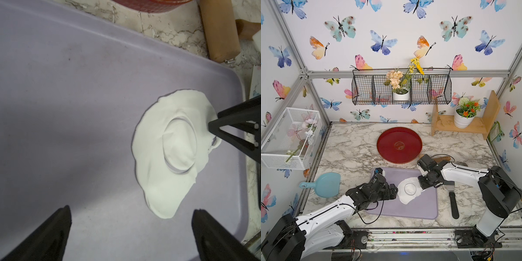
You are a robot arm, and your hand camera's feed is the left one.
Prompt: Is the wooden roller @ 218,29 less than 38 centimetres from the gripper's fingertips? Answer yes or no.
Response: Yes

